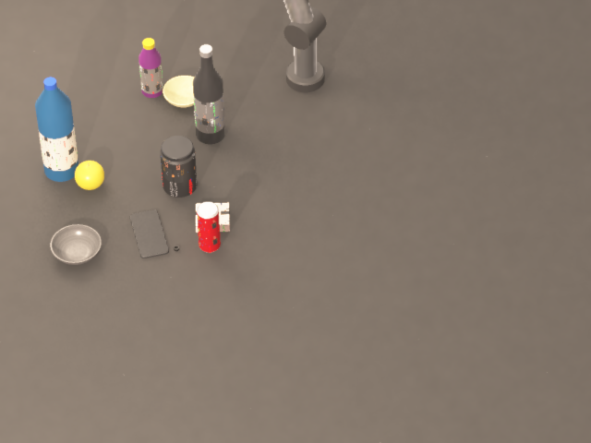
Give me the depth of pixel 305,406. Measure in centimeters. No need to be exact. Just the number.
490
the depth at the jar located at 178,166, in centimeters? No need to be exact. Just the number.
524
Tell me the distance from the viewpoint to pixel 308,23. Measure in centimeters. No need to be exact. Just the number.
542
